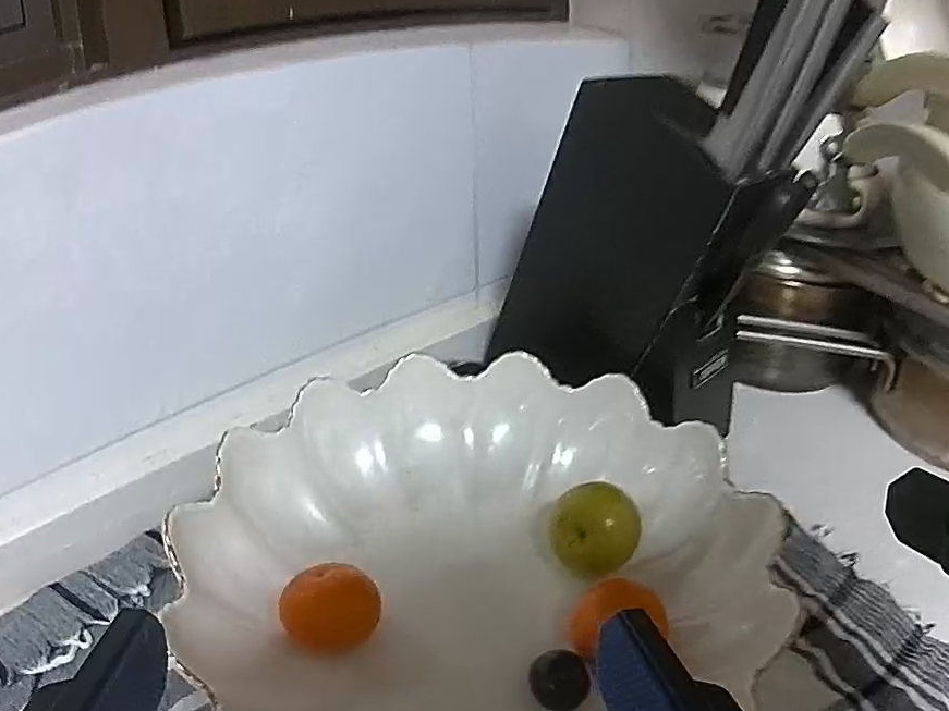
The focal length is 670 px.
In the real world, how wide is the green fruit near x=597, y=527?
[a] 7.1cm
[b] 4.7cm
b
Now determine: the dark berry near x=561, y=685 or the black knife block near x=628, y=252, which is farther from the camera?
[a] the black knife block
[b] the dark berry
a
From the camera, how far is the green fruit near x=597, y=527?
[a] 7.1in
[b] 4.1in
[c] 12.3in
c
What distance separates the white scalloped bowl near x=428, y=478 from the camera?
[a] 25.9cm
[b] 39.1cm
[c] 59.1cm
b
